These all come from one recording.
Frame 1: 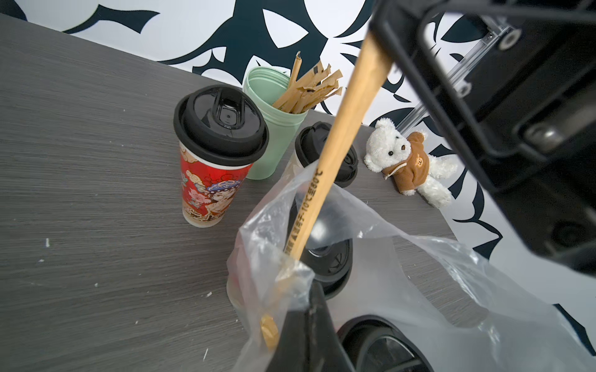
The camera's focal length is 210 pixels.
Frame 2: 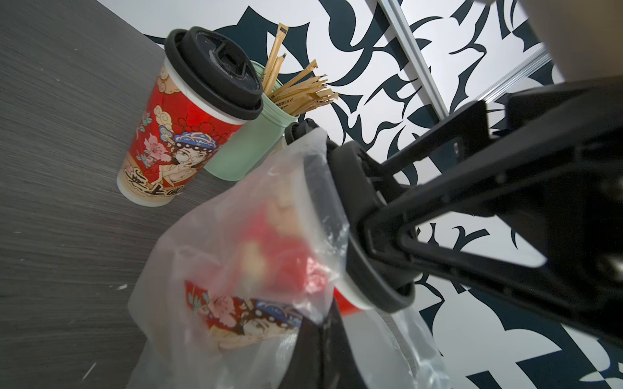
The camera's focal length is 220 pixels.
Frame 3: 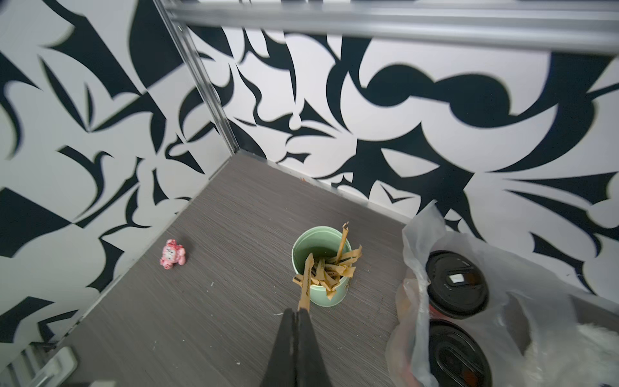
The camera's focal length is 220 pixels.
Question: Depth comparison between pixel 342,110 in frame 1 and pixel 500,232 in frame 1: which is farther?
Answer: That's pixel 500,232 in frame 1.

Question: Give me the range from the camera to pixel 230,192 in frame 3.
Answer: 69.5 centimetres, roughly.

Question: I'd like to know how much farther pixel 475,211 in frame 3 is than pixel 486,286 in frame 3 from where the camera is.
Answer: 17.0 centimetres more distance.

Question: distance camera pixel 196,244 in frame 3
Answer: Close to 61.1 centimetres.

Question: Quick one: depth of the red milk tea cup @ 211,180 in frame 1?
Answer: Looks like 21.1 centimetres.

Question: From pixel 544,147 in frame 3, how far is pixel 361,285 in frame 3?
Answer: Looks like 37.8 centimetres.

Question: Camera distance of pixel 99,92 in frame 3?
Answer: The depth is 47.6 centimetres.

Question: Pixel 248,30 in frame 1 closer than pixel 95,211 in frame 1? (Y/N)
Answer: N

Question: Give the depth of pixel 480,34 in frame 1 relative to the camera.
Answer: That's 63.7 centimetres.

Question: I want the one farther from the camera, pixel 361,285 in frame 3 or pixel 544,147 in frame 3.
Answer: Pixel 361,285 in frame 3.

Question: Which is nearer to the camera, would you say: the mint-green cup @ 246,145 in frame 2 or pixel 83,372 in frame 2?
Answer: Pixel 83,372 in frame 2 is the nearer one.

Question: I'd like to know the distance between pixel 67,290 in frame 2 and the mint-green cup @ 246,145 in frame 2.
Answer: That's roughly 22.8 centimetres.

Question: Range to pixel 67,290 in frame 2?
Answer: About 17.2 centimetres.

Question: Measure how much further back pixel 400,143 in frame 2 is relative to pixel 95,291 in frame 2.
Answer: By about 67.0 centimetres.

